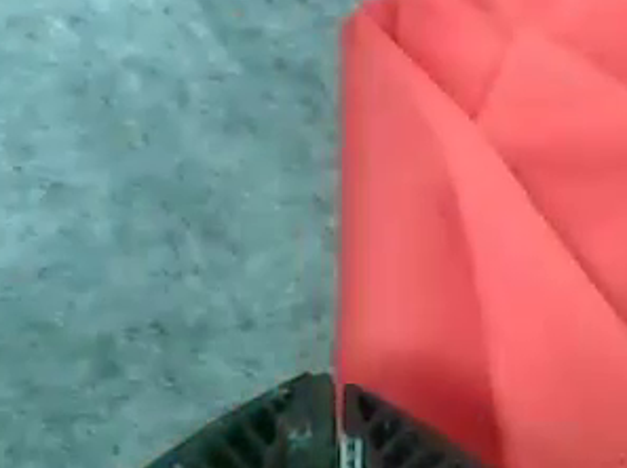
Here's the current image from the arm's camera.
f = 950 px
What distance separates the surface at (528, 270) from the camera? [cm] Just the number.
14.7
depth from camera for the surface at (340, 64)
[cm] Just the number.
15.6
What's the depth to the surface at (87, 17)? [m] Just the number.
0.156
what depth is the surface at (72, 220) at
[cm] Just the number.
16.2
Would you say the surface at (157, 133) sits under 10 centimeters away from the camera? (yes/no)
No
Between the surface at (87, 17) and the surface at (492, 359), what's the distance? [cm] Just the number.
8.4
